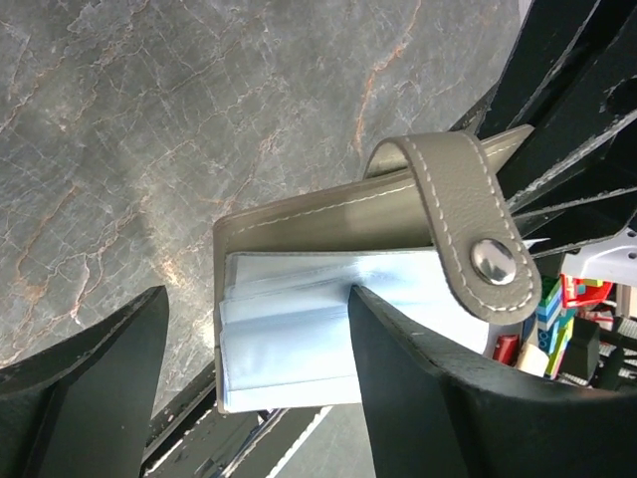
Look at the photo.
(1) Determine the left-right offset of the strap near (x=487, y=261) from the fingertips. Tell me briefly.
Solution: It's 4.4 centimeters right.
